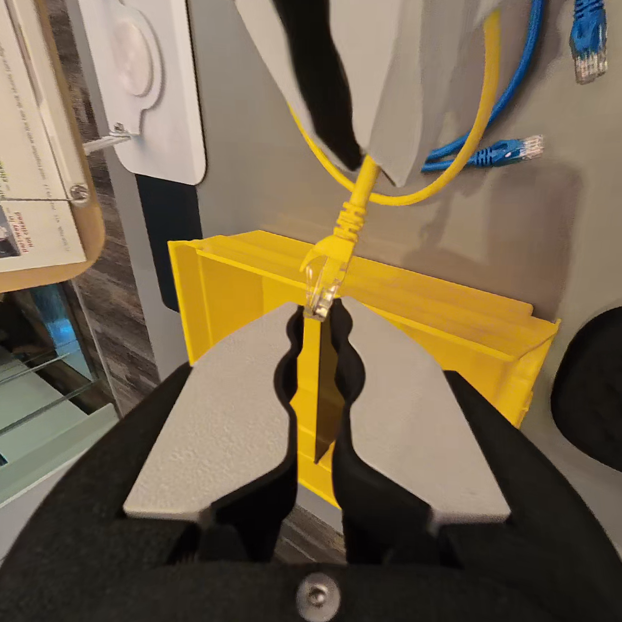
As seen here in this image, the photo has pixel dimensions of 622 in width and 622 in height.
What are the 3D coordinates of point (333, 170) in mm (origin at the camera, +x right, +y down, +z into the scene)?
(20, -115, 323)

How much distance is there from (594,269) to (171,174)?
0.419m

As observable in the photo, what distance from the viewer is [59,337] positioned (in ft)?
10.938

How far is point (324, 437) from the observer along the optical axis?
37.1cm

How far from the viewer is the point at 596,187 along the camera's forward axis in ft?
0.741

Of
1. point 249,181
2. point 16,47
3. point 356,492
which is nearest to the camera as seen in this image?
point 356,492

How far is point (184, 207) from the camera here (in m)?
0.465

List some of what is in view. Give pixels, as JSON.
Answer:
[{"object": "yellow ethernet cord", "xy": [348, 219]}]

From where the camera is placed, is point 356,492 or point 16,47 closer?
point 356,492

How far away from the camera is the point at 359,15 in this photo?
0.261ft

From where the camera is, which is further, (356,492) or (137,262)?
(137,262)

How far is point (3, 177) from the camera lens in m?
0.292

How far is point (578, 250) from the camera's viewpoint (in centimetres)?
24.3

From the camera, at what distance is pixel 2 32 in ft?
0.861

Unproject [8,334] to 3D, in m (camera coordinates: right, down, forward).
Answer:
(-3.003, 0.257, 3.903)

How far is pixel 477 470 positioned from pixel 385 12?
8.8 cm

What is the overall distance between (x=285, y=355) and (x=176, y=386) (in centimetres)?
2.7

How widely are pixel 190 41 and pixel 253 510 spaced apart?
16.45 inches
